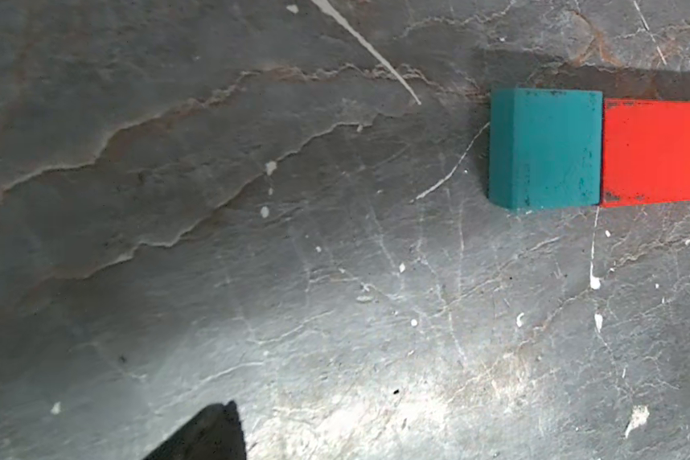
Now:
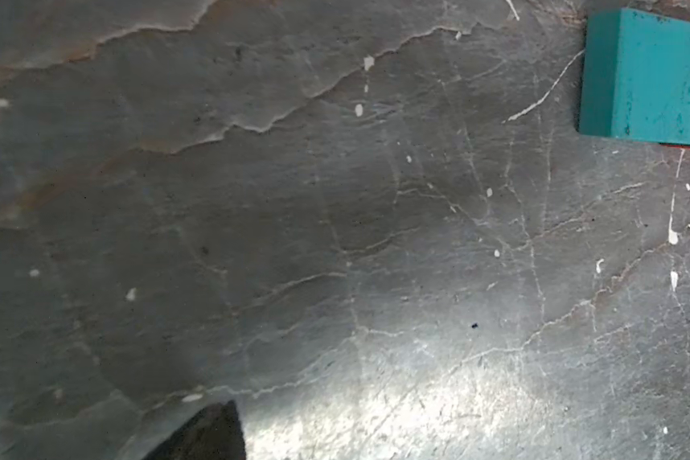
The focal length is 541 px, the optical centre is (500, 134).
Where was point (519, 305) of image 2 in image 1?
[440, 367]
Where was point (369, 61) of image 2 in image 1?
[271, 165]
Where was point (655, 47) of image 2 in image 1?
[551, 120]
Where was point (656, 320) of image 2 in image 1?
[583, 362]
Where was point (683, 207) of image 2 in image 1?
[604, 253]
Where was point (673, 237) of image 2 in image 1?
[595, 283]
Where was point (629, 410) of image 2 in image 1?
[560, 448]
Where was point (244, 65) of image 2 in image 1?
[148, 188]
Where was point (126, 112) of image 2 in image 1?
[37, 247]
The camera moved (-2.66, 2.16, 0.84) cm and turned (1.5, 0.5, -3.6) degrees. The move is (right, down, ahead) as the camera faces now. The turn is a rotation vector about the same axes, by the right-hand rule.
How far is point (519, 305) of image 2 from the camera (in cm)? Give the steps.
Match in image 1: (440, 367)
Lens distortion: small, but non-square pixels can throw off triangulation
Depth by eye ≈ 13.9 cm
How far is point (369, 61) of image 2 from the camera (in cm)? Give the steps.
Match in image 1: (271, 165)
Lens distortion: small
Corrected for the turn = (271, 165) rotated by (-1.5, -0.5, 3.6) degrees = (263, 165)
Disparity in x = 263 - 369 = -106 px
Pixels from centre = 263 - 500 = -237 px
Depth = (focal length * move right - pixels from centre * move ahead) / disparity = (541 * (-2.66) - (-237) * 0.84) / (-106) = (-1439.06 - (-199.08)) / (-106) = -1239.98 / (-106) = 11.7 cm
